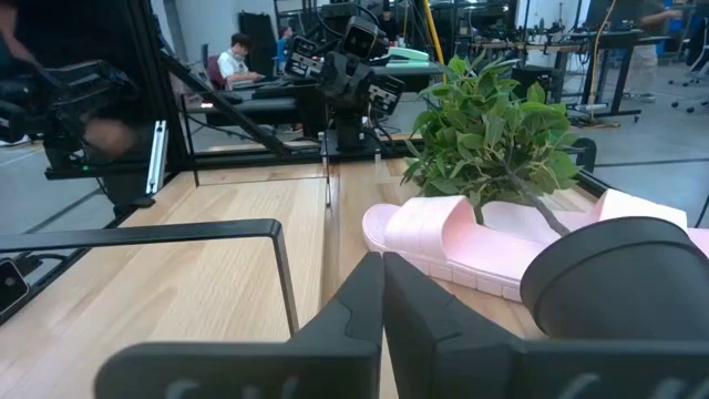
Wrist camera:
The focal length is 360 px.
In a left-to-right scan of the image, is the pink slide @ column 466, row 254 met after or before the midpoint? -> after
What sign is the pink slide's horizontal offset from centre if leftward counts as positive, negative or positive? -> negative
In top-left-origin pixel coordinates, would checking whether the y of the green plant is below the y of the pink slide numerically return true? -> yes
